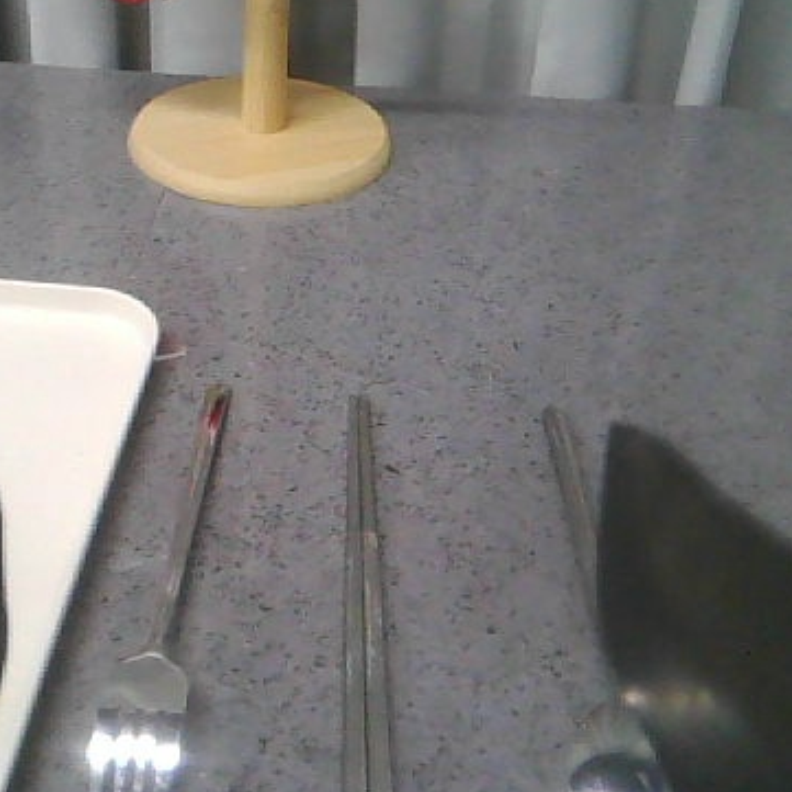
Input: If the fingertips moved straight toward the slim shiny metal handle seen at (218, 396) and could travel 20 cm, would they fall short of it? True or false?
Output: true
Input: Is the fork seen at (134, 740) placed to the right of the hand? True or false?
Output: false
Input: If the robot picked up the slim shiny metal handle seen at (218, 396) and carried it over to the fork seen at (134, 740), would it move up or down in the image?
Output: down
Input: Will the fingertips go beyond the fork seen at (134, 740) if the gripper is pushed forward 6 cm? True or false?
Output: false
